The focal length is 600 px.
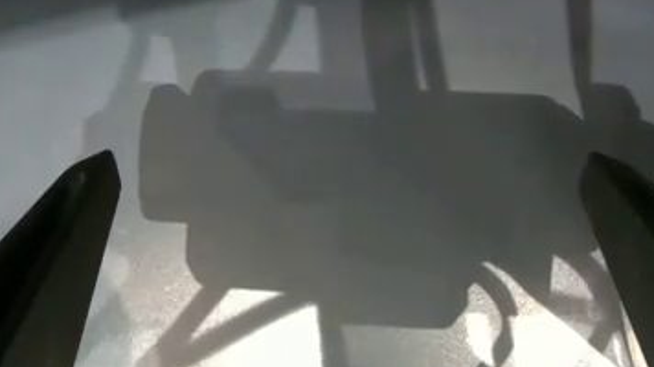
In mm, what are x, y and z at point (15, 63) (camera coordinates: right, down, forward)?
(-84, -33, 163)

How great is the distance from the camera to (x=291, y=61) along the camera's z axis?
15.9 cm

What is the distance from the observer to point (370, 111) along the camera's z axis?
0.159m

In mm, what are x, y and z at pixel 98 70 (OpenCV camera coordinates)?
(-61, -30, 161)

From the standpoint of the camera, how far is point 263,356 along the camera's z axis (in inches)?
6.55

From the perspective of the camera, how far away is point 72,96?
162 mm

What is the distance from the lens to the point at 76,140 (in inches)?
6.41

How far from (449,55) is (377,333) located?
75 mm

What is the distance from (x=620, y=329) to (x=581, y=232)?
0.028 m

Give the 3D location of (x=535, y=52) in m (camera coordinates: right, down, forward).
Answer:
(0.053, -0.033, 0.156)

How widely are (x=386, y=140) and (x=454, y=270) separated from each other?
3.9cm

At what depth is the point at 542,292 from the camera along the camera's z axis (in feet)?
0.527

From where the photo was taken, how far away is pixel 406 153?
6.30 inches

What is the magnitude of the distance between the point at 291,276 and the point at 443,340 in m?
0.044

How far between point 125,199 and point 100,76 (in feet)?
0.110

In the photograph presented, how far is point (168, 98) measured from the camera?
16.1cm

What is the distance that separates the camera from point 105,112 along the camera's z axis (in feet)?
0.532

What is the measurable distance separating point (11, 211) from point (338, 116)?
3.71 inches
